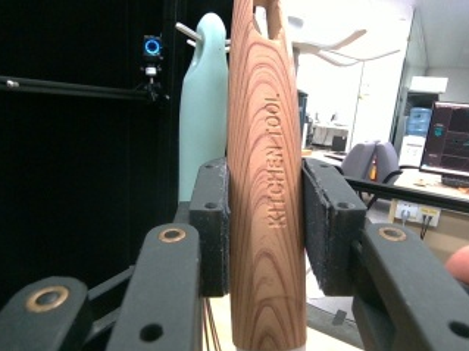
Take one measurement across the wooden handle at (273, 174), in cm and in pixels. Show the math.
Physical size ≈ 2.0 cm
Endpoints: (231, 176), (299, 174)
Apparent size = √((299 - 231)² + (176 - 174)²) = 68 px
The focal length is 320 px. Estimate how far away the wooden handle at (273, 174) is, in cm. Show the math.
Distance from the camera = focal length · physical size / apparent size = 320 · 2.0 / 68 = 9.4 cm
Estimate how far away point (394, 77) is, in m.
4.326
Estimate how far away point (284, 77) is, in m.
0.096
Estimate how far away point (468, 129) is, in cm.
150.5
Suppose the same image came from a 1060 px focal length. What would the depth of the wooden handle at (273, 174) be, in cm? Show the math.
Distance from the camera = focal length · physical size / apparent size = 1060 · 2.0 / 68 = 31.2 cm
